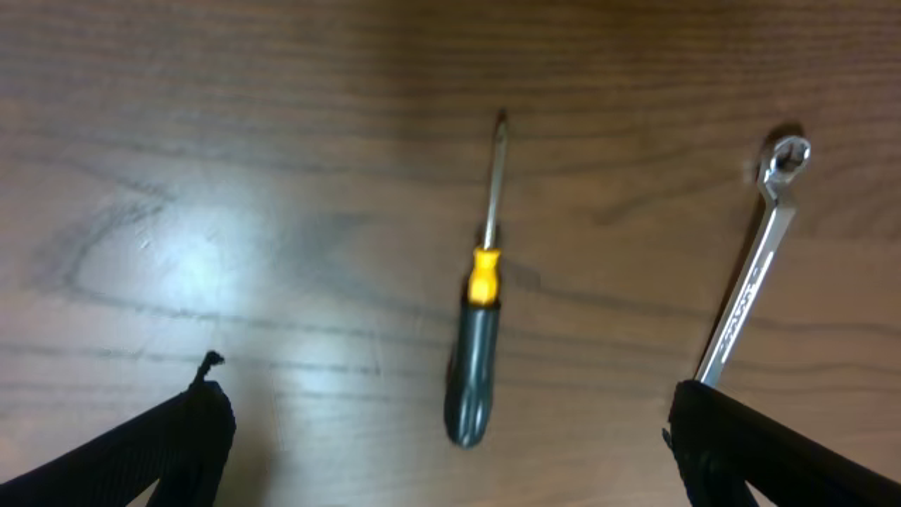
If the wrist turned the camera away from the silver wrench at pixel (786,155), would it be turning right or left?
left

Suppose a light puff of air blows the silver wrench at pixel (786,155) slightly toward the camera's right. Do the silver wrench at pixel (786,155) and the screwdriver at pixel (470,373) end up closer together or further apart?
further apart

